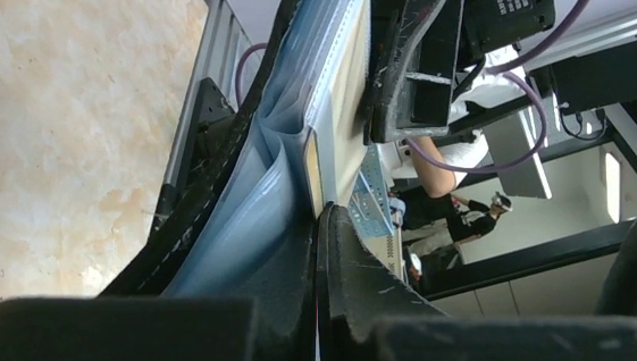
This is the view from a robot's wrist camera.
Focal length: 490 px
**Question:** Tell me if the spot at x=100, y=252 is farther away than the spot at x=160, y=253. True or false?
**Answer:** true

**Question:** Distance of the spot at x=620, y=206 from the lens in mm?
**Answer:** 4188 millimetres

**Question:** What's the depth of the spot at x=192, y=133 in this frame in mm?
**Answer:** 483 millimetres

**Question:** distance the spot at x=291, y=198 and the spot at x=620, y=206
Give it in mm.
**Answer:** 4836 millimetres

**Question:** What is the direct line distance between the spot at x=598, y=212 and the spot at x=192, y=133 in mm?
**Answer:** 4641 millimetres

